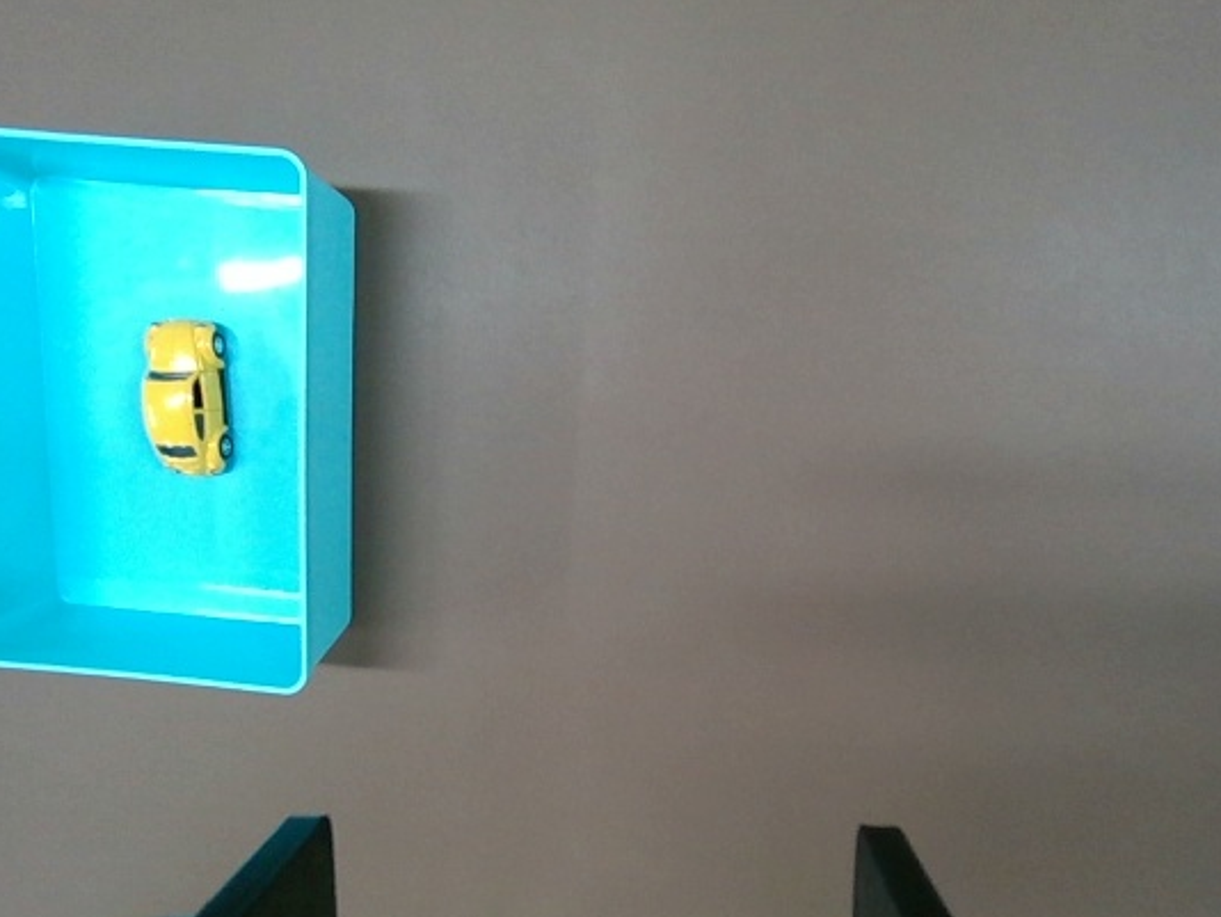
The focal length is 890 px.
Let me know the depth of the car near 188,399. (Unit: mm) 582
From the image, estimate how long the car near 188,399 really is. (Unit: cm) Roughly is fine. 10
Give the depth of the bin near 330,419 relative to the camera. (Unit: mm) 569
